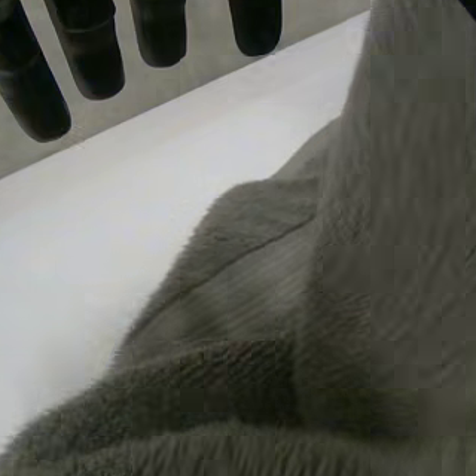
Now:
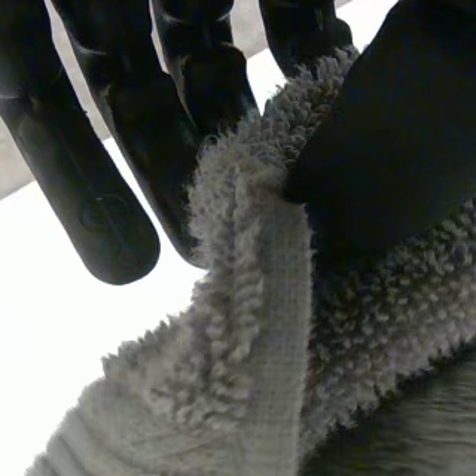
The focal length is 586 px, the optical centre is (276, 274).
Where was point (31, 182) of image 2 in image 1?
[66, 148]
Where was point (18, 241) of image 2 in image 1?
[54, 198]
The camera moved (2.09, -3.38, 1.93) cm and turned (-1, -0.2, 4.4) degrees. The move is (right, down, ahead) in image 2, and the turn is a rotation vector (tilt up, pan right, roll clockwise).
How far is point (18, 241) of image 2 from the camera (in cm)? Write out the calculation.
In image 1: (54, 198)
Lens distortion: small
Corrected for the turn = (54, 198) rotated by (1, 0.2, -4.4) degrees = (50, 205)
Disparity in y = 205 − 241 = -36 px
Pixels from centre = 205 − 274 = -69 px
Depth = (focal length × move down − pixels from centre × move ahead) / disparity = (586 × (-3.38) − (-69) × 1.93) / (-36) = (-1980.68 − (-133.17)) / (-36) = -1847.51 / (-36) = 51.3 cm
